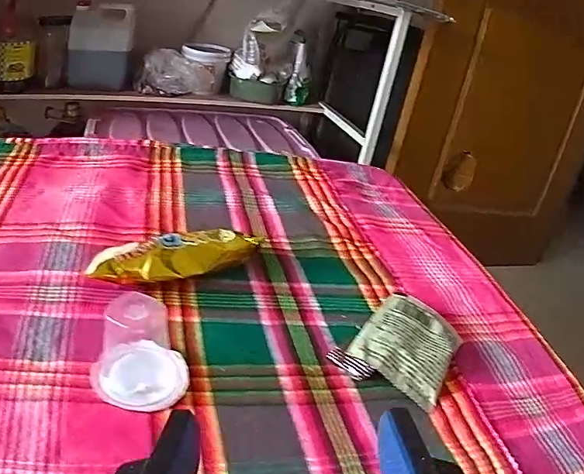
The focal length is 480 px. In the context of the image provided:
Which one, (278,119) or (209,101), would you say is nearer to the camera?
(209,101)

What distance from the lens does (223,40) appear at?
125.1 centimetres

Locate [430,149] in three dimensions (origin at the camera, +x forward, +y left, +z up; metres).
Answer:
(1.216, -0.363, 0.236)

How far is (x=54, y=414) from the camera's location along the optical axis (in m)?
0.183

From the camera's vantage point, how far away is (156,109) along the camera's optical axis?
1198mm

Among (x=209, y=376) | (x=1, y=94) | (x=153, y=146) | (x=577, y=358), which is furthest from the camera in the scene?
(x=577, y=358)

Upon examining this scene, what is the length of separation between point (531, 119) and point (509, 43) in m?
0.269

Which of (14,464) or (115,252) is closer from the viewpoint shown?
(14,464)

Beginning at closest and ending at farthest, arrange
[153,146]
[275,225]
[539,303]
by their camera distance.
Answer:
[275,225], [153,146], [539,303]

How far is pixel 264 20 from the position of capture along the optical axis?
3.354ft

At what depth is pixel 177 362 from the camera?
227 millimetres

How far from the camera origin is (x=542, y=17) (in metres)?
1.090

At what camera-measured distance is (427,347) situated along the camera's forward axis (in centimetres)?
26.2

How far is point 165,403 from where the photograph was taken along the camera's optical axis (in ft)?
0.667

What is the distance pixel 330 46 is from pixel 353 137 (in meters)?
0.374

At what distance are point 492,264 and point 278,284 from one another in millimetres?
1426

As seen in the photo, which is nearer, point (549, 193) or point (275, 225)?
point (275, 225)

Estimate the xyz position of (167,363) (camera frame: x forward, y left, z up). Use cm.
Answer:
(22.6, 6.2, -6.2)

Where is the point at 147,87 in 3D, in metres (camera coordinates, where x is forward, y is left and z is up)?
(1.113, 0.354, 0.378)

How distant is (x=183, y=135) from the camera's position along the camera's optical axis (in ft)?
3.559

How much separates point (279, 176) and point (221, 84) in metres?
0.814

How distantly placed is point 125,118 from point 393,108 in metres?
0.676

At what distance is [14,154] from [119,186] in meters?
0.130
